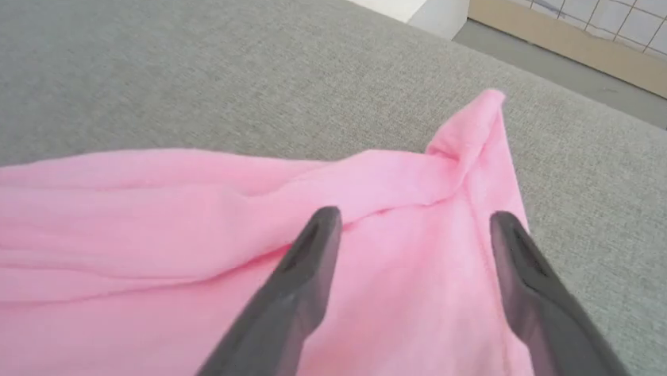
<question>Seen from the camera, which is farther off, the spot at (641, 5) or the spot at (99, 306)?</question>
<answer>I think the spot at (641, 5).</answer>
<question>Compute the depth of the spot at (565, 50) in camera coordinates. In meters, please.</question>
<answer>The depth is 0.631 m.</answer>
<question>Distance from the spot at (187, 14) to the spot at (365, 194)? In meters, please.</question>
<answer>Estimated: 0.162 m.</answer>
<question>Guess how far the spot at (203, 40) is from the lens. In meters, please.</question>
<answer>Looks like 0.218 m.</answer>
<question>Of the spot at (365, 194) and the spot at (187, 14), which one is farther from the camera?</question>
<answer>The spot at (187, 14) lies farther out.</answer>
<question>How far do you reckon the spot at (641, 5) is from the spot at (99, 306)? In meters, please.</question>
<answer>approx 0.700 m</answer>
